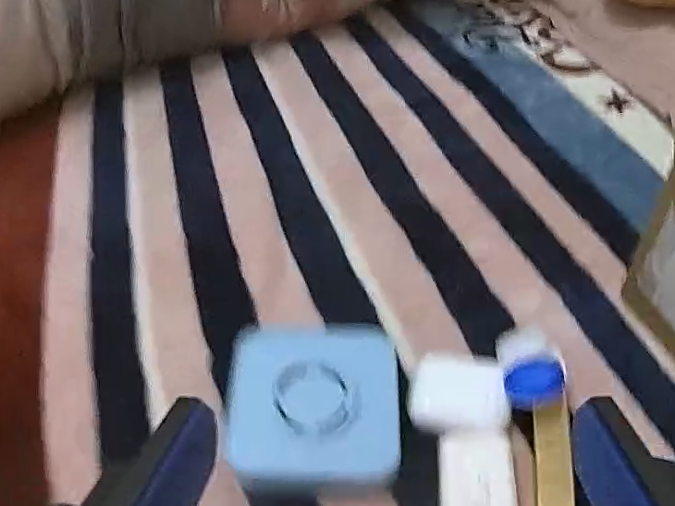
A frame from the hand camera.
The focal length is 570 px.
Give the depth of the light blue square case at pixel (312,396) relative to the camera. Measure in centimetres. 26.0 cm
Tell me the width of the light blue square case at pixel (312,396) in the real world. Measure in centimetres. 8.1 cm
